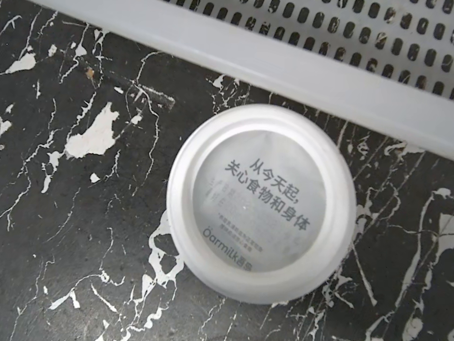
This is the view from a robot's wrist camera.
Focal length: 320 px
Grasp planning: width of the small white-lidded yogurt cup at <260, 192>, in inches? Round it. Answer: 3 in
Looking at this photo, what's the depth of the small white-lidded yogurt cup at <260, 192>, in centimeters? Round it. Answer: Roughly 13 cm.
